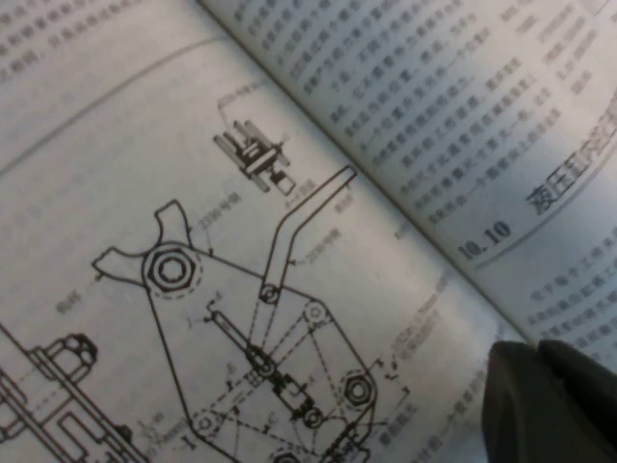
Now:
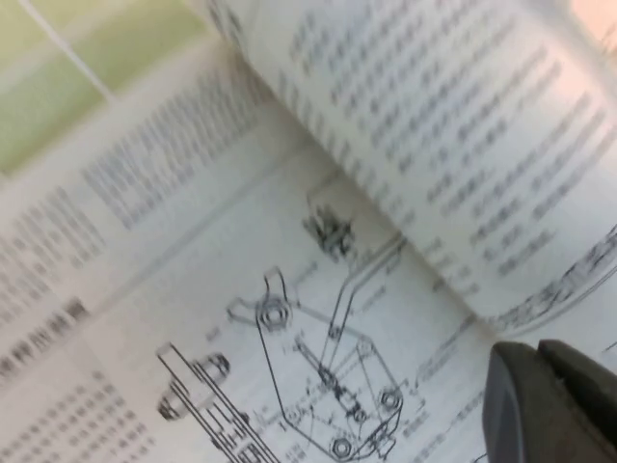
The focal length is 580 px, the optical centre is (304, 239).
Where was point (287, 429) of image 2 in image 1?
[197, 446]
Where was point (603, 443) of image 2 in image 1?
on the gripper
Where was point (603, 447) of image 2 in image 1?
on the gripper
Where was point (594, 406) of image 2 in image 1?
on the gripper
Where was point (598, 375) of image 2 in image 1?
on the gripper
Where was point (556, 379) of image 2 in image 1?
on the gripper
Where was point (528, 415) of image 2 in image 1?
on the gripper
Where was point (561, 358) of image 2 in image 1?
on the gripper
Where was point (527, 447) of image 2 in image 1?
on the gripper
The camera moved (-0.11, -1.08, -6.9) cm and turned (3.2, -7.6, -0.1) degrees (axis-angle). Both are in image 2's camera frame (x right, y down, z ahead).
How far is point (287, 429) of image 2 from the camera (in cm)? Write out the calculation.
Match in image 1: (197, 446)
Lens distortion: small
Without the rotation = (197, 446) rotated by (-3.2, 7.6, 0.1) degrees = (273, 480)
Shift in y = 480 - 429 = 51 px
Pixels from centre = 480 - 239 = 241 px
Depth = (focal length * move down - pixels from centre * move ahead) / shift = (580 * (-1.08) - 241 * (-6.9)) / 51 = (-626.4 - (-1662.9)) / 51 = 1036.5 / 51 = 20.3 cm
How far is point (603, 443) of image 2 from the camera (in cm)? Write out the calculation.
Match in image 1: it moves with the camera, so can't triangulate
Depth ~ 7.7 cm
